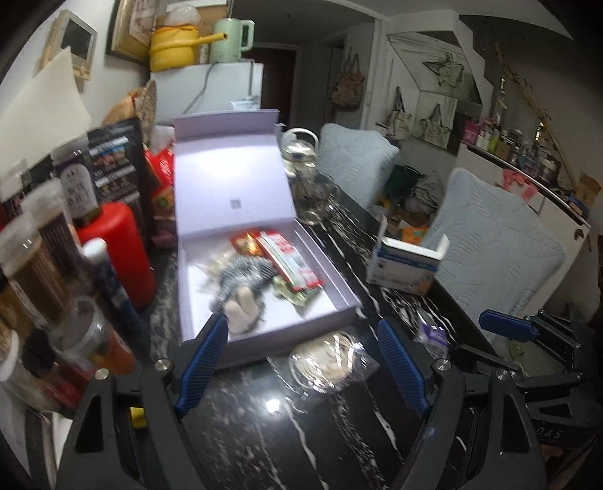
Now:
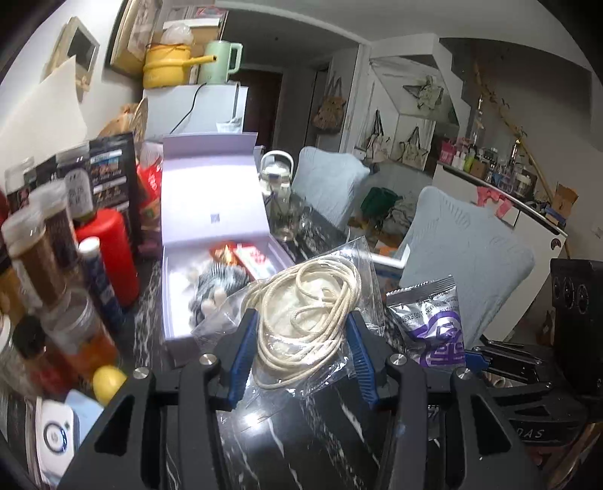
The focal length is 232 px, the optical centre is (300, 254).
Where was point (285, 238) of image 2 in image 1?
[311, 222]
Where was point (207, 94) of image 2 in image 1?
[220, 73]
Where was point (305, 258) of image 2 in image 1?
[334, 245]
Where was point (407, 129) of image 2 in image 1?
[428, 106]
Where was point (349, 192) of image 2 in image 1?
[378, 172]
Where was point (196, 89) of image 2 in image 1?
[207, 68]
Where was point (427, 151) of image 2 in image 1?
[449, 129]
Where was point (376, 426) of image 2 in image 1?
[413, 432]
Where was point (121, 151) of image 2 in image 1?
[126, 138]
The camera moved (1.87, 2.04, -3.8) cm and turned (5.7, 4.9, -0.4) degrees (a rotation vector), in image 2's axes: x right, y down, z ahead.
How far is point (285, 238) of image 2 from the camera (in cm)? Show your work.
Same point in image 1: (311, 222)
Lens distortion: small
Corrected for the turn = (311, 222) rotated by (-5.7, -4.9, 0.4) degrees = (291, 245)
Parallax in y = 245 − 238 = 7 px, too small to triangulate
Depth by eye ≈ 58.4 cm
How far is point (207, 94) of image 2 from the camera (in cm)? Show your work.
Same point in image 1: (220, 73)
Lens distortion: too large to triangulate
Depth by eye ≈ 80.5 cm
